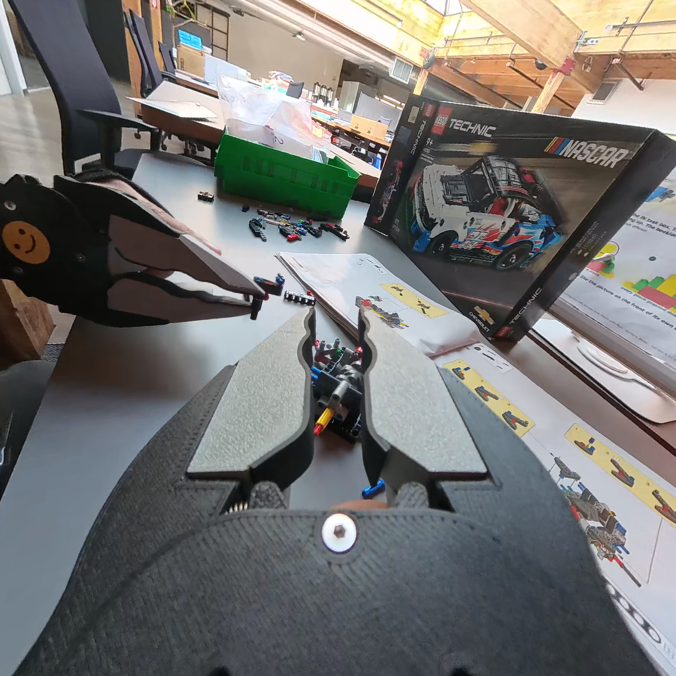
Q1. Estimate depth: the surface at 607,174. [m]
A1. The surface at 607,174 is at a depth of 0.295m.

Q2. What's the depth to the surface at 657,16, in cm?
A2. The z-distance from the camera to the surface at 657,16 is 411.7cm.

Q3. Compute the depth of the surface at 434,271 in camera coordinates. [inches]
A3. The camera sees the surface at 434,271 at a depth of 20.9in.

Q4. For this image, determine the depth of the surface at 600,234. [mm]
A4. The camera is separated from the surface at 600,234 by 332mm.

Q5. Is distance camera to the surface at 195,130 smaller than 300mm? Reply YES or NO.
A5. NO

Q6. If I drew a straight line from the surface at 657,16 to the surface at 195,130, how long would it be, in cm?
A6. Straight-line distance, the surface at 657,16 to the surface at 195,130: 736.3cm.

